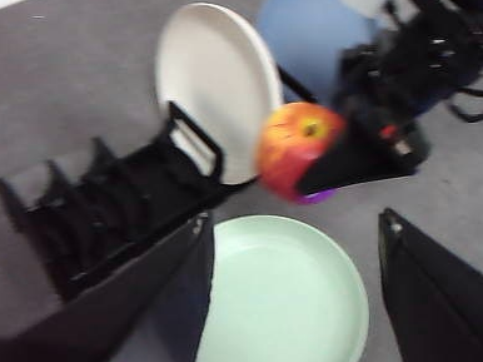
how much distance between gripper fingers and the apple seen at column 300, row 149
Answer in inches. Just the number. 10.4
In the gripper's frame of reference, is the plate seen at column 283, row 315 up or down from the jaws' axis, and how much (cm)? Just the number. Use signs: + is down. 29.7
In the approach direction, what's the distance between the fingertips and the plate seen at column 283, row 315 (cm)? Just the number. 32.7
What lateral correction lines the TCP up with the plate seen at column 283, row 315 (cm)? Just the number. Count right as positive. -1.3
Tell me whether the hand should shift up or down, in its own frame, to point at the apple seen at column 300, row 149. down
